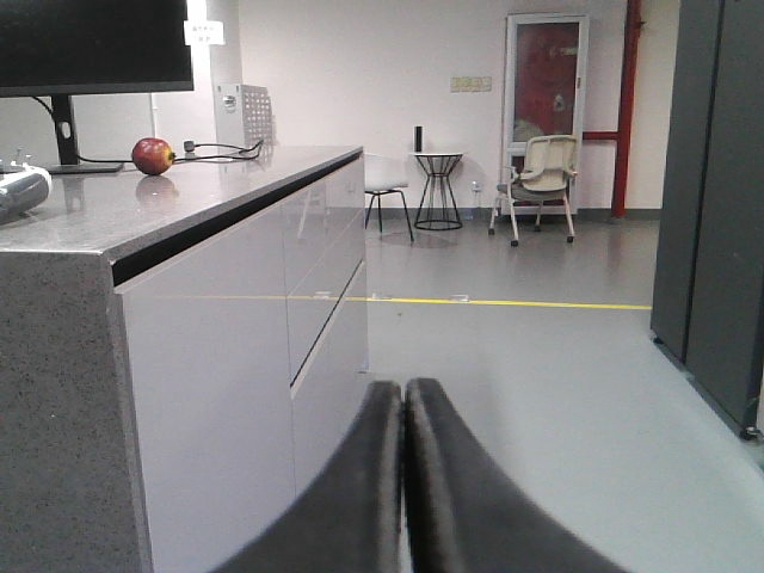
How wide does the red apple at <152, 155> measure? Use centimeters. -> Around 7.9 cm.
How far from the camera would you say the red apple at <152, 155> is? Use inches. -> Around 46.9 in.
